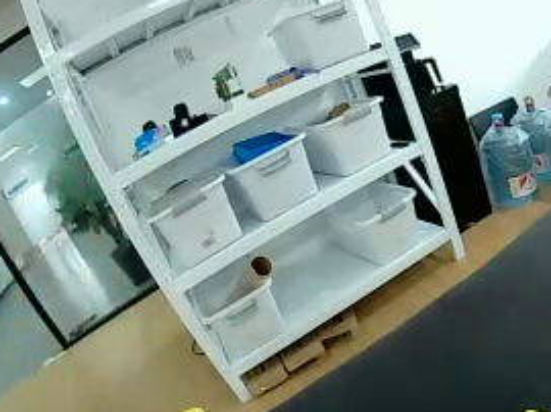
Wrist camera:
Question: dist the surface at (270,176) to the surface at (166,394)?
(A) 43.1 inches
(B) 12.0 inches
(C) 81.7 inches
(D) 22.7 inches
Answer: A

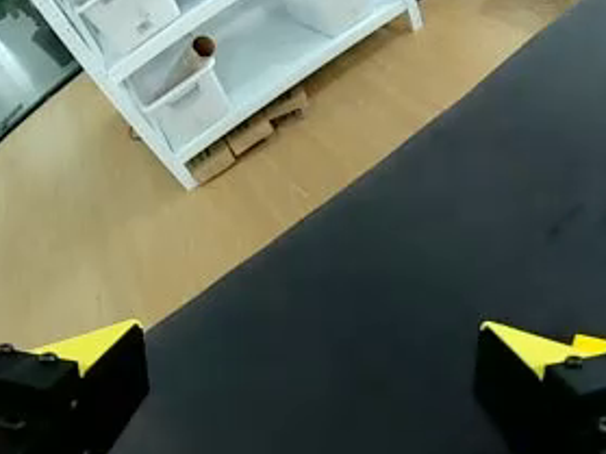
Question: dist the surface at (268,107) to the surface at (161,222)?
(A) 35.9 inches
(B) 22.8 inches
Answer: B

